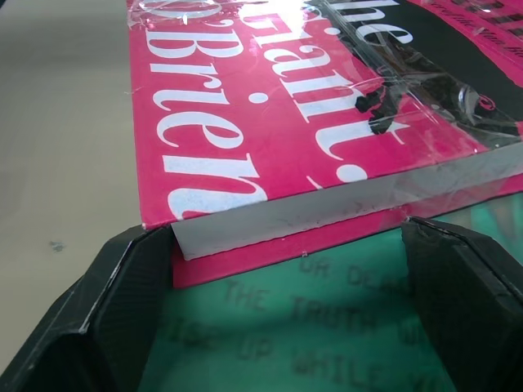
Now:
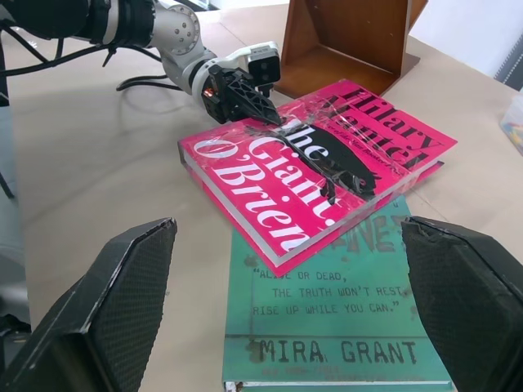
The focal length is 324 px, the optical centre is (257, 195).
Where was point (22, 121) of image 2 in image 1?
[33, 16]
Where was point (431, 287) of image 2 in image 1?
on the gripper
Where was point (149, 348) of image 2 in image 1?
on the gripper
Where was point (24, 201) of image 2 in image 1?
out of view
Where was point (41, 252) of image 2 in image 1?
out of view
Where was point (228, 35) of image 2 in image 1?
out of view
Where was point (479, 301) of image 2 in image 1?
on the gripper
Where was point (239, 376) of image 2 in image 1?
out of view
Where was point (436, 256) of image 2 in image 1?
on the gripper
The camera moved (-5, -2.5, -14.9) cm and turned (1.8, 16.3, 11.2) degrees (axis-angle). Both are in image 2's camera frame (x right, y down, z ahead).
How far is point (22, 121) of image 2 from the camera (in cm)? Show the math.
Match in image 1: (33, 16)
Lens distortion: small
Without the rotation = (33, 16) rotated by (-1.8, -16.3, -11.2) degrees = (-180, 45)
Parallax in x = -180 − 22 = -202 px
Pixels from centre = -180 − 257 = -437 px
Depth = (focal length × move right − pixels from centre × move ahead) / parallax = (324 × (-5) − (-437) × (-14.9)) / (-202) = (-1620 − 6511.3) / (-202) = -8131.3 / (-202) = 40.3 cm
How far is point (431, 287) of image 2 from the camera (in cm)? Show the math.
Match in image 1: it moves with the camera, so can't triangulate
Estimated depth ≈ 8.2 cm
